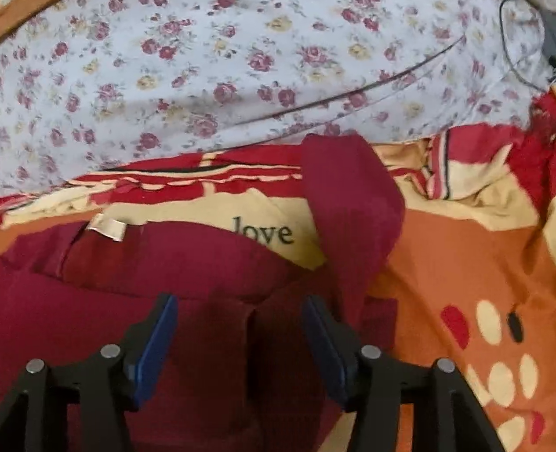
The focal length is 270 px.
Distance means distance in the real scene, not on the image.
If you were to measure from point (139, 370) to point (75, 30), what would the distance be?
0.446 meters

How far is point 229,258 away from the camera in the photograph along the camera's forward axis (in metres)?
0.193

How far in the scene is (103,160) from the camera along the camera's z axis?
0.307m

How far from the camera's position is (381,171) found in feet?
0.845

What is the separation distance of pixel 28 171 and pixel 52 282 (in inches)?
10.93

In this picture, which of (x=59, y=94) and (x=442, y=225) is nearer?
(x=442, y=225)

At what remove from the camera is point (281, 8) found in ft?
0.827

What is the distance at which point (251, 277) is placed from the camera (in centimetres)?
18.2

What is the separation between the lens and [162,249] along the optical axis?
0.207 m

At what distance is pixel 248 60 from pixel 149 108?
13.1 centimetres

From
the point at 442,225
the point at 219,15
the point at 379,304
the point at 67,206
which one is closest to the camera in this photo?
the point at 379,304

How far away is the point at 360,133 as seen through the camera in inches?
12.27

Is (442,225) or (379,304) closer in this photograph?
(379,304)

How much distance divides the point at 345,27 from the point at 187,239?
12.07 inches

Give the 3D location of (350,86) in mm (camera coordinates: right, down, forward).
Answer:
(89, -158, 273)

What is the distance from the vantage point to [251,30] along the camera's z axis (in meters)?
0.259

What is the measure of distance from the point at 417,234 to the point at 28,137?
0.539 m

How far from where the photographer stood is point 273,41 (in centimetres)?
26.2

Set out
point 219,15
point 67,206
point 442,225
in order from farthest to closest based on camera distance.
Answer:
point 67,206 → point 219,15 → point 442,225

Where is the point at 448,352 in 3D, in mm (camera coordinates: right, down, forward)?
(117, 81, 138)

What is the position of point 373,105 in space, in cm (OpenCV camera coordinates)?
(12.1, -14.5, 29.2)

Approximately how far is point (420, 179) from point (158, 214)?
27.9 cm
